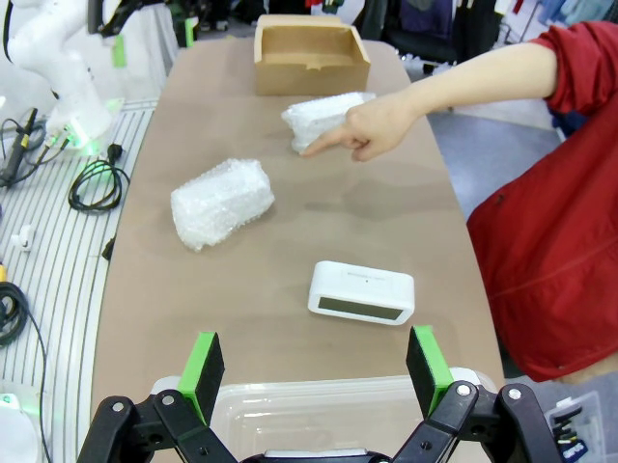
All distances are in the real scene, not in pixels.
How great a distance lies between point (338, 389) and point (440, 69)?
268.6 centimetres

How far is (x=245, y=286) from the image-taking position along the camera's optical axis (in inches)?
19.59

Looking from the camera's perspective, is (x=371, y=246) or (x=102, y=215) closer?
(x=371, y=246)

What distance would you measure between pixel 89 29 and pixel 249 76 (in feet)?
1.752

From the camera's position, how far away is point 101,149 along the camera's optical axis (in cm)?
79.4

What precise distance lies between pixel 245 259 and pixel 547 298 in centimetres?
49.1

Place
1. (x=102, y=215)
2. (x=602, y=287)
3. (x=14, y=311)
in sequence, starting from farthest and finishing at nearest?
(x=102, y=215) → (x=14, y=311) → (x=602, y=287)

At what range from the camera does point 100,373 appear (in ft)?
1.340

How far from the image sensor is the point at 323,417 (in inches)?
16.47

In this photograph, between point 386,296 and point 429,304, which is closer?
point 386,296

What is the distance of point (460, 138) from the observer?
2.051 metres

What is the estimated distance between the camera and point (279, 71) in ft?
2.208

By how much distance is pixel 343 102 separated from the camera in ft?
1.981

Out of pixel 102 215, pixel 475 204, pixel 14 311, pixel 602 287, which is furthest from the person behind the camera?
pixel 475 204

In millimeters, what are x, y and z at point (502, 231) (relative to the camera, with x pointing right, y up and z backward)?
(362, 16, -589)

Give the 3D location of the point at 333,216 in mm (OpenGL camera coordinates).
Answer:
(40, 37, -571)

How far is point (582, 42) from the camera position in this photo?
0.347 metres

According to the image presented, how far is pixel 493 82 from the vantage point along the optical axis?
41.2 cm

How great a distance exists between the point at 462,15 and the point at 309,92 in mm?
1899

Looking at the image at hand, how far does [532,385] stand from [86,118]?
1.974 m

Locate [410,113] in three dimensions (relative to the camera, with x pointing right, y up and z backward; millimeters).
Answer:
(134, 167, -431)

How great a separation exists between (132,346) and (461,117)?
2.383 m

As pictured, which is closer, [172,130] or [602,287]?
[602,287]
